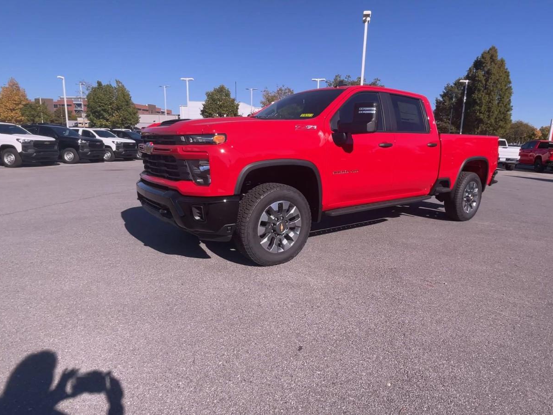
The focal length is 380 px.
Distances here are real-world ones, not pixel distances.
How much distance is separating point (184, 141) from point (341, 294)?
2092 millimetres

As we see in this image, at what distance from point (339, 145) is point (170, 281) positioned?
2323mm

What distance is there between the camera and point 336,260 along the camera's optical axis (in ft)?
14.4

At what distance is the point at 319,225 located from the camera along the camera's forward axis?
232 inches

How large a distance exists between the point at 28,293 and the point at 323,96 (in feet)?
12.3

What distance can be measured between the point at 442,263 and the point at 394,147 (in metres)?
1.60

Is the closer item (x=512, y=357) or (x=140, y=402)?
(x=140, y=402)

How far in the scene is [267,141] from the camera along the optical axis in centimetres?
386

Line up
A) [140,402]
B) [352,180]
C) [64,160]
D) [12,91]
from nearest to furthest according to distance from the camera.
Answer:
[140,402], [352,180], [64,160], [12,91]

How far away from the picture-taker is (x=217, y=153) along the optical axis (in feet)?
11.8

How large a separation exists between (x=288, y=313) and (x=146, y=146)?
2638 millimetres

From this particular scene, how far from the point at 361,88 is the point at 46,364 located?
4.25 metres

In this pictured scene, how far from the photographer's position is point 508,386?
2234 millimetres

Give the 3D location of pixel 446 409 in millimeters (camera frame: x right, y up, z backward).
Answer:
(938, -1115, -2062)

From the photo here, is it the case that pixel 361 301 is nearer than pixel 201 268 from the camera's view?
Yes

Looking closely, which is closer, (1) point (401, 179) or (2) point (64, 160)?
(1) point (401, 179)

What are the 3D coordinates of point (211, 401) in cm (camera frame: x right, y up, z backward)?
(-36, -108, -214)

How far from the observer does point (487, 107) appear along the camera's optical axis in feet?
125

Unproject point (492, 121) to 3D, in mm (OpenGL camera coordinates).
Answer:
(22343, 8832, -38283)

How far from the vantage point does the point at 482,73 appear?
3807 centimetres

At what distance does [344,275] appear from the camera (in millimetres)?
3929

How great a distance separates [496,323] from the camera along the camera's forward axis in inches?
117

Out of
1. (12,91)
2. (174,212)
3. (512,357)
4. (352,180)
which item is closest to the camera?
(512,357)
